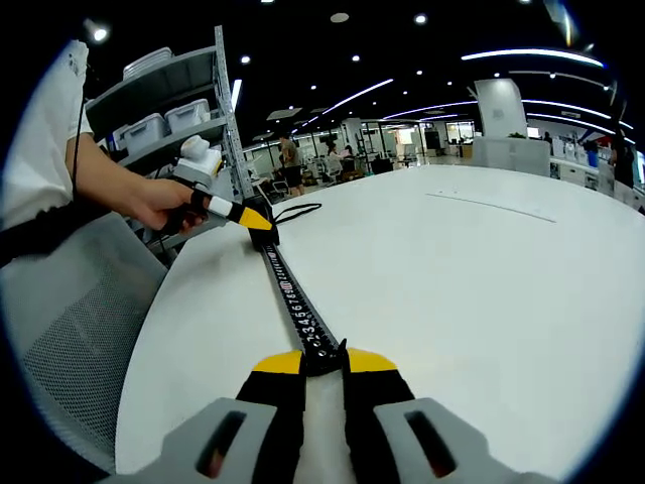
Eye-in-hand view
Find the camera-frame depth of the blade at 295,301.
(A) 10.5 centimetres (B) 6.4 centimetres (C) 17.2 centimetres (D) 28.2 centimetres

C

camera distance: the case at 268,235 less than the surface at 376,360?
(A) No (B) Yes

A

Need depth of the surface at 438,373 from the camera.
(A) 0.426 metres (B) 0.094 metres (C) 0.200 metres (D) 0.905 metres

B

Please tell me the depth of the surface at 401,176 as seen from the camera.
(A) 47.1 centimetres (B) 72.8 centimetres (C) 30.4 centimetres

B

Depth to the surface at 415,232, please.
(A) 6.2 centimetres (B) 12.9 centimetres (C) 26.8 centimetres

C

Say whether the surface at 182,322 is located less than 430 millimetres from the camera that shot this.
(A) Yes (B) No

A

